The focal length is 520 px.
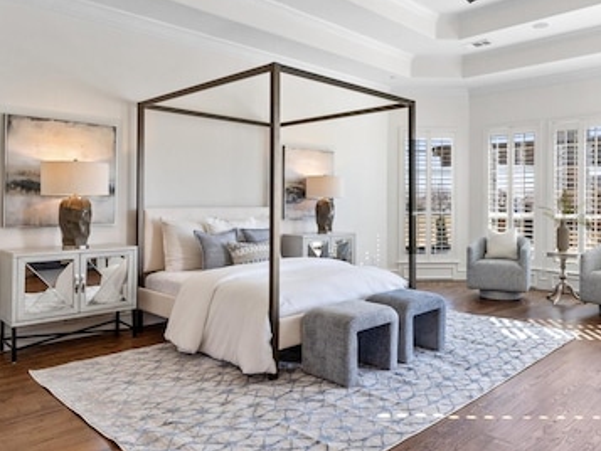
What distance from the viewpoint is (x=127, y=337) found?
5129 mm

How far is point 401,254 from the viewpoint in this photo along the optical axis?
7.76 metres

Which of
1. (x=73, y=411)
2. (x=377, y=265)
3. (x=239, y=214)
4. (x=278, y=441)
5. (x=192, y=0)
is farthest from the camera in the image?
(x=377, y=265)

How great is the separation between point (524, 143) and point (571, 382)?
4419 mm

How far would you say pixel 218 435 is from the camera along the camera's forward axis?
118 inches

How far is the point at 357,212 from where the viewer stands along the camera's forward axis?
24.2 ft

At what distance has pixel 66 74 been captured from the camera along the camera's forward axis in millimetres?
4940

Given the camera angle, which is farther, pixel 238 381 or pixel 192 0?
pixel 192 0

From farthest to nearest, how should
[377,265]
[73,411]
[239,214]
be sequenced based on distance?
1. [377,265]
2. [239,214]
3. [73,411]

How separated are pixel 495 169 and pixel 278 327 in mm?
5017

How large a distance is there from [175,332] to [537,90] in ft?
18.5

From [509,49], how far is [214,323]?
5034mm

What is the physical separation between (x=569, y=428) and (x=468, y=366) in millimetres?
1085

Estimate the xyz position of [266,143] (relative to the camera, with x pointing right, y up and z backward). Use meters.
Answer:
(-0.37, 0.98, -6.28)

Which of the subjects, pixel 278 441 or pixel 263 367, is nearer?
pixel 278 441

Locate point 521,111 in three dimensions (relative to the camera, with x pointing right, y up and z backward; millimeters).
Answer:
(3190, 1644, -7038)

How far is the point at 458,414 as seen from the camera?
310cm

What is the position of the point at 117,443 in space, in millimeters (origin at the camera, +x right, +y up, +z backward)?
(-922, -1125, -3002)

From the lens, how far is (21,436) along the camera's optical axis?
3174 mm

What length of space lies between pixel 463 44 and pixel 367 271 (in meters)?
3.43

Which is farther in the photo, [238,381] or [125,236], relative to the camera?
[125,236]

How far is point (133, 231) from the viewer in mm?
5410

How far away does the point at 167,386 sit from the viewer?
12.3 feet
